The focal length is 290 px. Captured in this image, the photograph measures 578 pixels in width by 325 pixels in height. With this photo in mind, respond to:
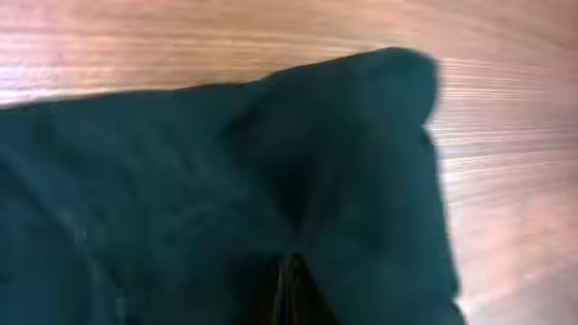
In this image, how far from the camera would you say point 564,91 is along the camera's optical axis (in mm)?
354

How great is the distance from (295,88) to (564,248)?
40.8 centimetres

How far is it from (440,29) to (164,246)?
279 millimetres

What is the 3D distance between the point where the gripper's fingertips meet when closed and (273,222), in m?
0.100

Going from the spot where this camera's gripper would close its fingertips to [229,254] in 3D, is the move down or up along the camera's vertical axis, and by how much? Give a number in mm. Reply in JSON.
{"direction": "down", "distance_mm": 23}

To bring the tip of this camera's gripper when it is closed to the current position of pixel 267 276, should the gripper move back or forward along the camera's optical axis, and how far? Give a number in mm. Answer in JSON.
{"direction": "back", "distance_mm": 20}

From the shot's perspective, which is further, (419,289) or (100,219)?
(419,289)

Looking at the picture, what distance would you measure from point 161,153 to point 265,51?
9.0cm

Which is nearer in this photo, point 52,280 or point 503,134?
point 52,280

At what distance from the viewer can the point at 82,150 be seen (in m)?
0.148

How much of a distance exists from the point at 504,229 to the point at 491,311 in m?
0.084

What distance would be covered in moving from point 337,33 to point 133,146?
6.13 inches

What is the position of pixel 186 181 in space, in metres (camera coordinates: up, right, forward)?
(-0.011, -0.060, 0.170)

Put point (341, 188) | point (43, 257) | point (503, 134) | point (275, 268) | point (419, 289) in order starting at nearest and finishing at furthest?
point (275, 268)
point (43, 257)
point (341, 188)
point (419, 289)
point (503, 134)

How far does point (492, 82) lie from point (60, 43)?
35.2 centimetres

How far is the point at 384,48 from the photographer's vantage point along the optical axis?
0.230m

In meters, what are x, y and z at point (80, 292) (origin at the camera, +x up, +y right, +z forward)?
(-0.066, -0.107, 0.148)

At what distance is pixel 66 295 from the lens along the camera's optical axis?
14.6 centimetres

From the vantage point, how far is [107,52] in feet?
0.495

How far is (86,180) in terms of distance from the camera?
150 millimetres

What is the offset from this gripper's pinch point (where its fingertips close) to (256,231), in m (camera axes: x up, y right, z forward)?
(-0.011, -0.020, 0.094)

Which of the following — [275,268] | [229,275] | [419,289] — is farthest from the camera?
[419,289]

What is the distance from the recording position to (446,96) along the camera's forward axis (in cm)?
26.3

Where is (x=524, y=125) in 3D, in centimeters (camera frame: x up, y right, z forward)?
(4.1, 25.8, 31.8)

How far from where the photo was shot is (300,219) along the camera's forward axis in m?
0.203

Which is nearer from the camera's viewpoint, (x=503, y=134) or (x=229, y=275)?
(x=229, y=275)

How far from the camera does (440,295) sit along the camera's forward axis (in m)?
0.262
